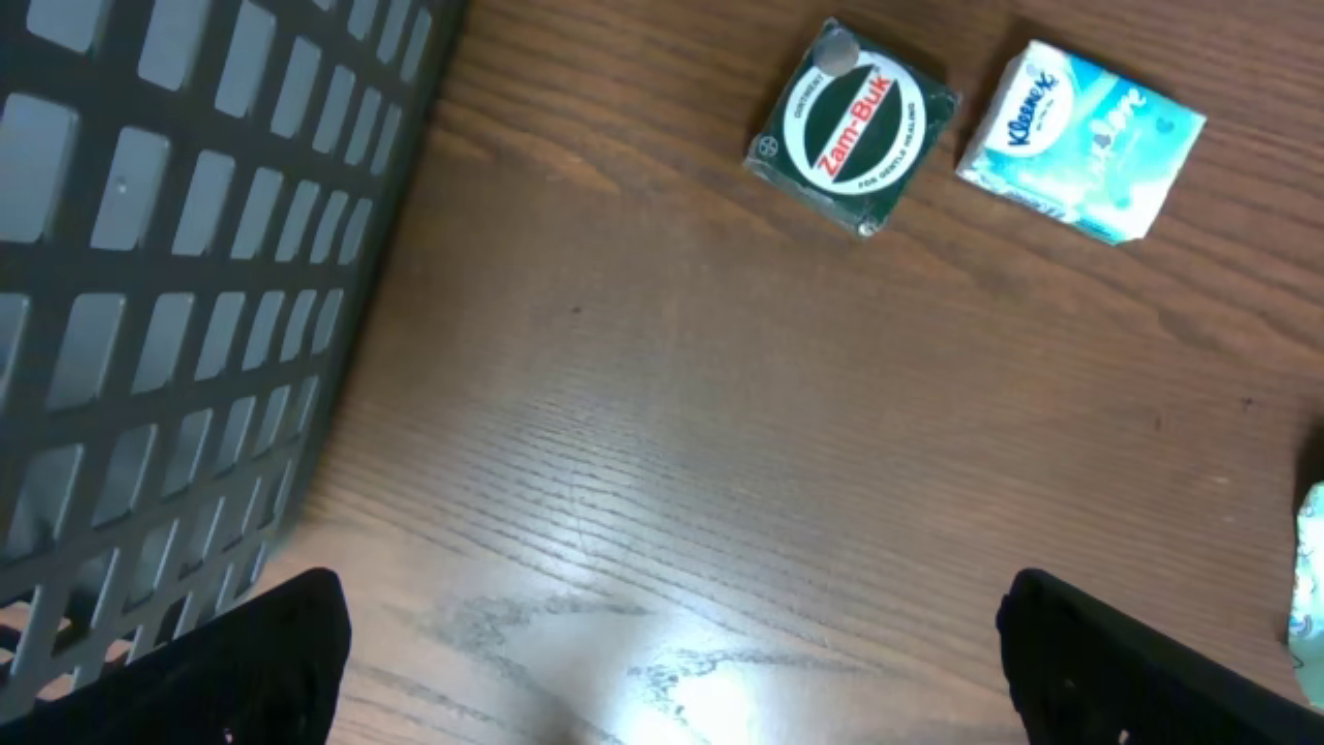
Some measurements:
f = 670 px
the Kleenex pack at (1082, 141) width - 7.4cm
breadth of the green Zam-Buk tin at (861, 114) - 6.0cm
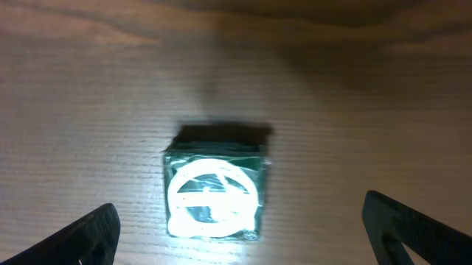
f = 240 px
the dark green shrink-wrapped box at (215, 154) width - 6.2cm
